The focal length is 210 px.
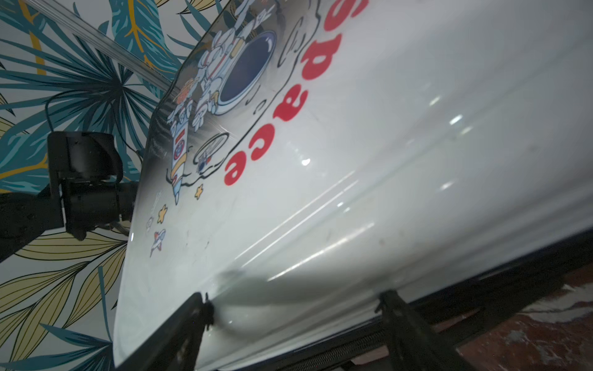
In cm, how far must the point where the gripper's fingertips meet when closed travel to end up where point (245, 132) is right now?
8.9

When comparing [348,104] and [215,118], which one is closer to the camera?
[348,104]

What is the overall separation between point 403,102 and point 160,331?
0.107m

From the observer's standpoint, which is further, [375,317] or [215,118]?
[215,118]

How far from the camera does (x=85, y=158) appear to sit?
0.285 meters

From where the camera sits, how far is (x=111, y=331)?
1.864ft

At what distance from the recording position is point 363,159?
0.071 meters

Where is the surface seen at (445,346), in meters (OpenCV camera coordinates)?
(0.047, 0.046, 0.063)

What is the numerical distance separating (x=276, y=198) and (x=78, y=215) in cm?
34.8

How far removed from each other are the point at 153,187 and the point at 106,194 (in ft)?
0.465

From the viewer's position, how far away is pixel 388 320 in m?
0.084

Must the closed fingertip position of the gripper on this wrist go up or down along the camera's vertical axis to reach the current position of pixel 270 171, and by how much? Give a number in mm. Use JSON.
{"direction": "up", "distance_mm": 56}

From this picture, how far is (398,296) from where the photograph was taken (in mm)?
85

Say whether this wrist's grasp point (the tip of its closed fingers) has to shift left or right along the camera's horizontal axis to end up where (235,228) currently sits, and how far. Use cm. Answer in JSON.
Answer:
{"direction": "left", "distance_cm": 2.9}

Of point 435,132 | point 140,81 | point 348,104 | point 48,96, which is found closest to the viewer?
point 435,132

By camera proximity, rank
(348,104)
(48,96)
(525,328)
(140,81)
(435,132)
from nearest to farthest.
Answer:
(435,132) → (348,104) → (525,328) → (48,96) → (140,81)

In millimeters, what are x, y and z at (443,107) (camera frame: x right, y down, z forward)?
(44, -21, 60)

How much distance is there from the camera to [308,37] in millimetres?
112

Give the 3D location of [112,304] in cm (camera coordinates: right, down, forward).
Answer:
(-49.6, 31.2, 57.7)

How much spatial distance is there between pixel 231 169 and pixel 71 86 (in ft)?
2.546

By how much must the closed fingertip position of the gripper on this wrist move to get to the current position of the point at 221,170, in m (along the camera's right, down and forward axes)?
(-0.044, -0.058, 0.034)

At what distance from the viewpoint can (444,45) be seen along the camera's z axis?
6.4cm

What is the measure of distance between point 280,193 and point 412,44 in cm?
7.0

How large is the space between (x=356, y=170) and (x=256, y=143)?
60 mm

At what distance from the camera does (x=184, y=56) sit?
67.1 centimetres

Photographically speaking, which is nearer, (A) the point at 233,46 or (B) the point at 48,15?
(A) the point at 233,46

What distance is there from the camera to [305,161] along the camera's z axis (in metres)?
0.087
